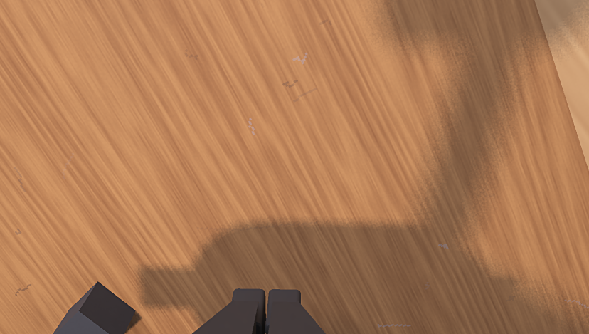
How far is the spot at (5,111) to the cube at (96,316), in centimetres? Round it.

7 cm

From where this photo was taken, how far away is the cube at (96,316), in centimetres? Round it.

19 cm

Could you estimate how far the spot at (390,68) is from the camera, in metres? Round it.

0.17 m

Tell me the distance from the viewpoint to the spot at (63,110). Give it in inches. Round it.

7 in

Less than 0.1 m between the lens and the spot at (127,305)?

no

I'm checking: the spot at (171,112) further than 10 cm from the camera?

yes

